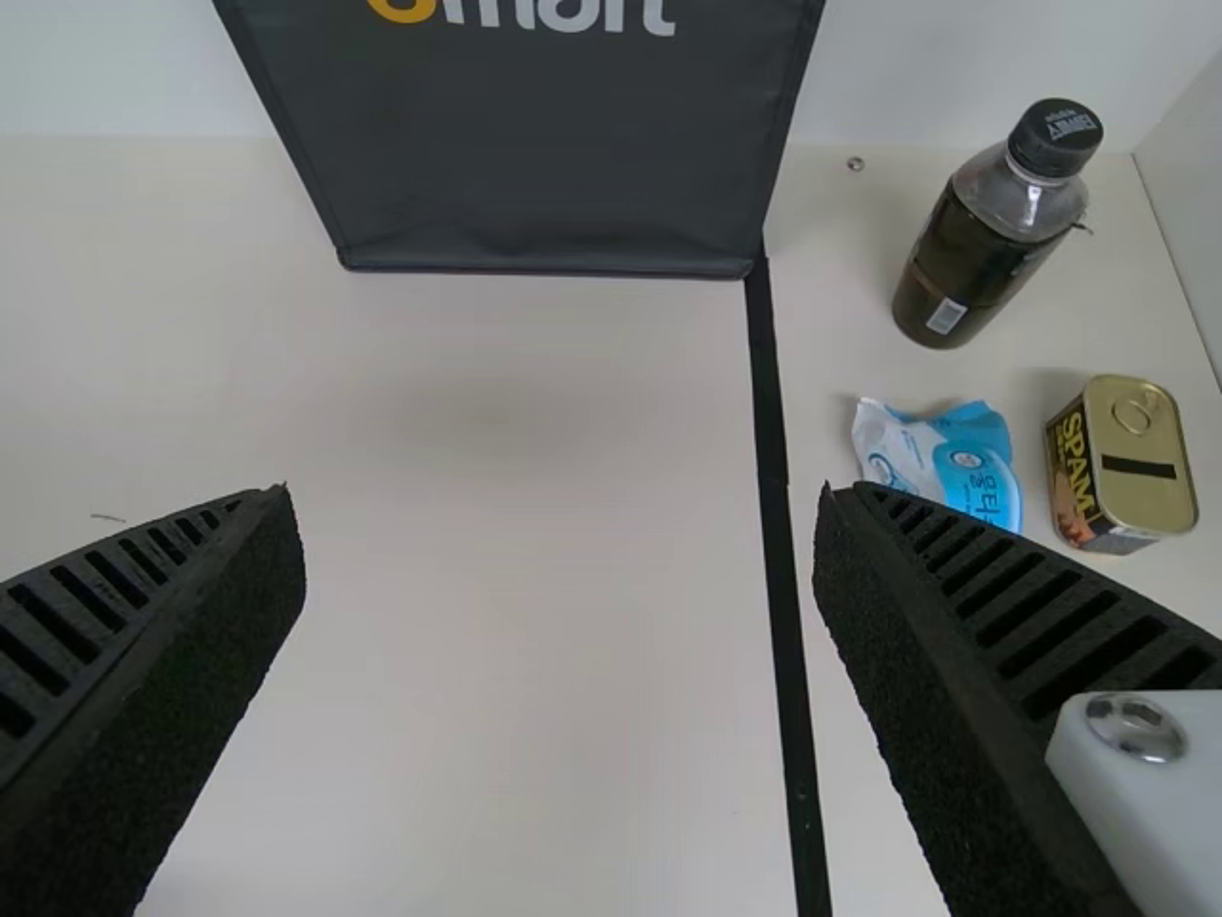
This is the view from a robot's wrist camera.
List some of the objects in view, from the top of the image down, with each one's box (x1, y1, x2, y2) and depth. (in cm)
- dark plastic bottle: [892, 99, 1104, 350], 40.6 cm
- spam can: [1044, 374, 1199, 554], 43.1 cm
- blue white plastic packet: [852, 399, 1022, 533], 41.4 cm

